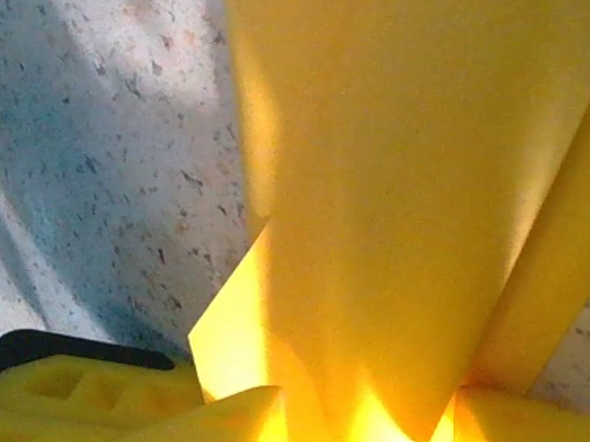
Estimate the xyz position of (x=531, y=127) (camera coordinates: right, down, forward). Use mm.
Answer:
(26, -10, 66)

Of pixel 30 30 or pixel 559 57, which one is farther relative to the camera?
pixel 30 30

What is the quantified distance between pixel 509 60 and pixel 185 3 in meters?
0.06

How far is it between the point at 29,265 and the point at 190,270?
0.09 meters

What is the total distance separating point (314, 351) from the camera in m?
0.10

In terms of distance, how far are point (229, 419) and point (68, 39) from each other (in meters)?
0.10

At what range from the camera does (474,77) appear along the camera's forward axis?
0.222 ft

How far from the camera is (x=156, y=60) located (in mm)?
118

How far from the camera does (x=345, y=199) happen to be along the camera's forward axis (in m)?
0.09

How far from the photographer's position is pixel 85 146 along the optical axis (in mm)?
150

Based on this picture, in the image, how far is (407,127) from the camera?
7.6cm

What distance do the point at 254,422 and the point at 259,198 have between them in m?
0.04

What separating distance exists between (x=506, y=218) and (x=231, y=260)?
2.52 inches

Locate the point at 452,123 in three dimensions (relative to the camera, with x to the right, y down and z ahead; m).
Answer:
(0.019, -0.012, 0.072)

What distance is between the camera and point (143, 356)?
0.15m

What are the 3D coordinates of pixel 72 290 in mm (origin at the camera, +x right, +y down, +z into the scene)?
(-63, 20, 186)

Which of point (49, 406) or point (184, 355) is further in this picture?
point (184, 355)

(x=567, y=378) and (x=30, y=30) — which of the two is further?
(x=30, y=30)

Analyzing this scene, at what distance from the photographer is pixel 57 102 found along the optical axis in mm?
153

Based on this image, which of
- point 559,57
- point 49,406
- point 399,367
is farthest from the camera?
point 49,406

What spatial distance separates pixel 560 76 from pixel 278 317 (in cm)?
6.5

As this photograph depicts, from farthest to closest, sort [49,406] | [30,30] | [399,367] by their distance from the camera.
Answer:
[30,30] → [49,406] → [399,367]

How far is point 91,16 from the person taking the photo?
129mm
